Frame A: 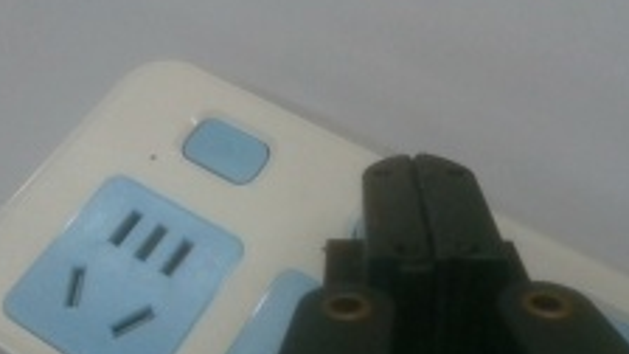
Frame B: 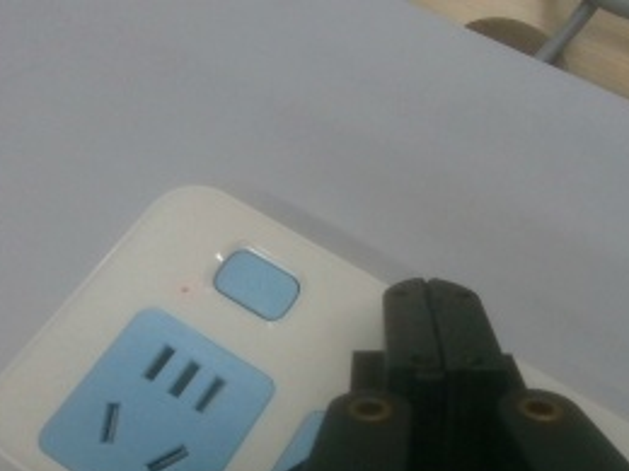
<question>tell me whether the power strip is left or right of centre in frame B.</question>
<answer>left</answer>
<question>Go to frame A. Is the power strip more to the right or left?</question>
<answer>left</answer>
